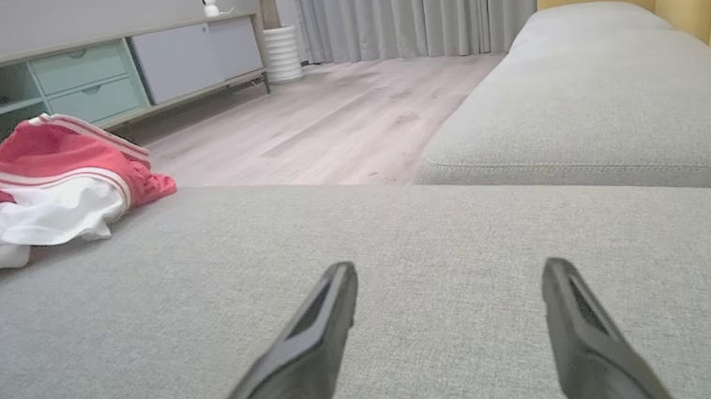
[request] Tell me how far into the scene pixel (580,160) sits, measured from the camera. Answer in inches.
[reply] 21.5 in
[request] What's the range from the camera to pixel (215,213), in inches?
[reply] 19.0 in
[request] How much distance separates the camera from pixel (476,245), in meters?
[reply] 0.316 m
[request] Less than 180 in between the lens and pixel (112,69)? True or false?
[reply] True
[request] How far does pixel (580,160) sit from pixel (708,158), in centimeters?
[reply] 14.7 cm
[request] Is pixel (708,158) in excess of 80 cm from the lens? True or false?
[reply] False
